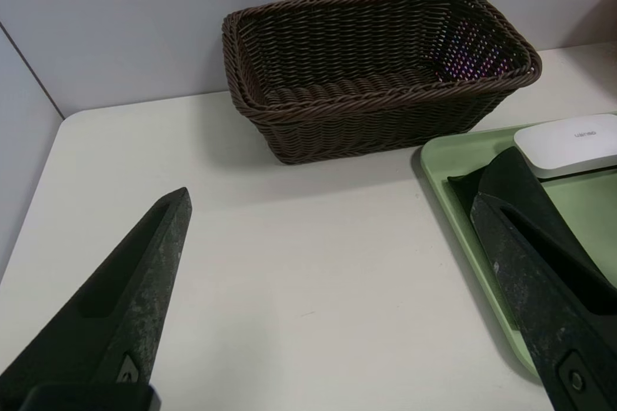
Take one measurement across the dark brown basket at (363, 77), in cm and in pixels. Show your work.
Real size ≈ 29.5 cm
Edges: (230, 90), (533, 48)
Apparent size = √((533 - 230)² + (90 - 48)²) = 306 px
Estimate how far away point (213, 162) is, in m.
0.436
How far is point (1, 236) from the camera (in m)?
0.367
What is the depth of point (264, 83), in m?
0.486
